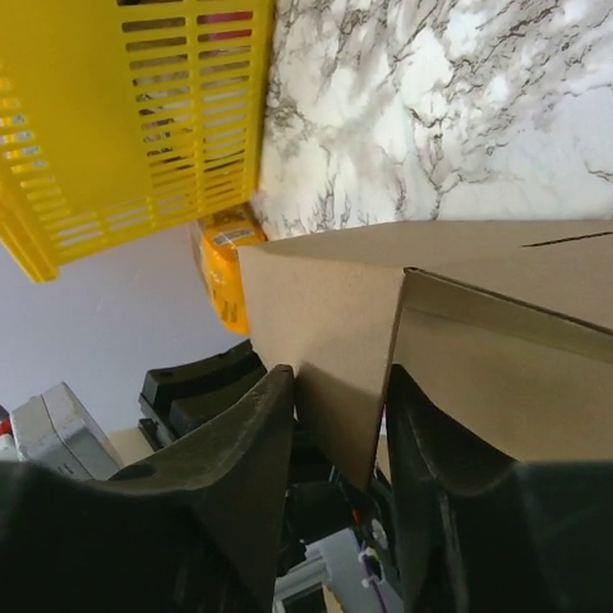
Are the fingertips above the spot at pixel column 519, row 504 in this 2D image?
yes
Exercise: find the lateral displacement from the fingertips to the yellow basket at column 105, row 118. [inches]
left by 7
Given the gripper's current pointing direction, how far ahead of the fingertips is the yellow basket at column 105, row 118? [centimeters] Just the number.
27
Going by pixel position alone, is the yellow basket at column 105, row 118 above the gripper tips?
yes
